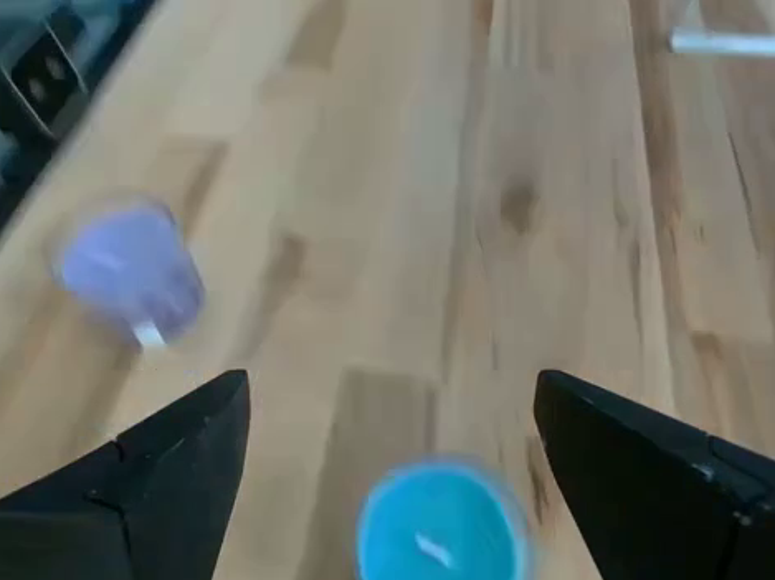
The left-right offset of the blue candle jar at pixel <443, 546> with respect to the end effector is 1.6 centimeters to the right.
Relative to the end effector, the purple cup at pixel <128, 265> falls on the left.
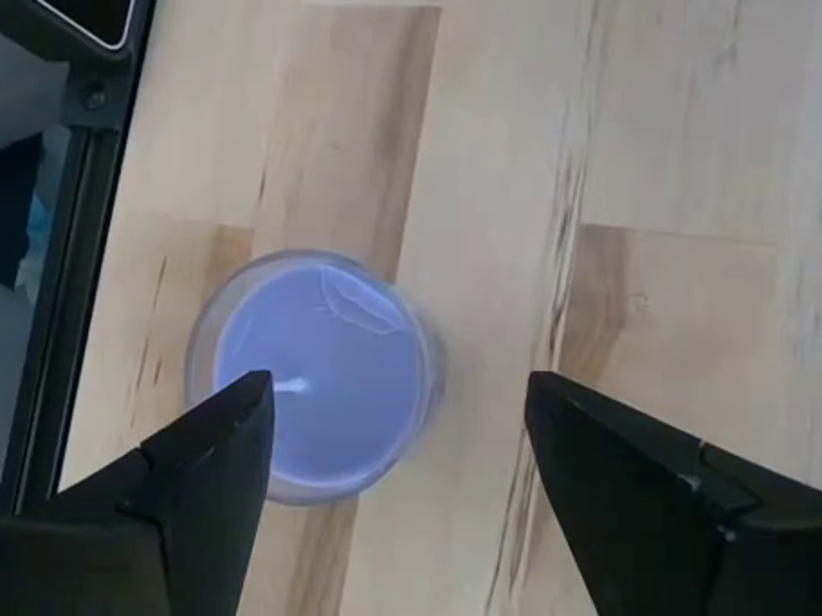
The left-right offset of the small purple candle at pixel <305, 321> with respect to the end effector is 2.1 centimeters to the left.
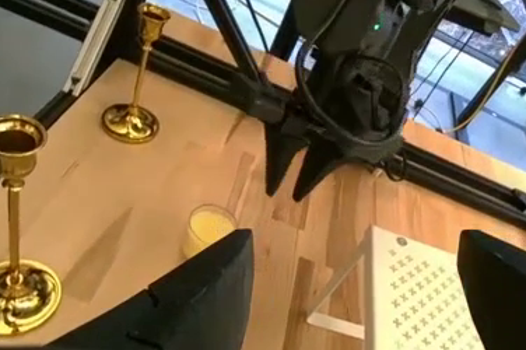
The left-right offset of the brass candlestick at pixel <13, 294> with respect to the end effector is 26.1 centimeters to the left.
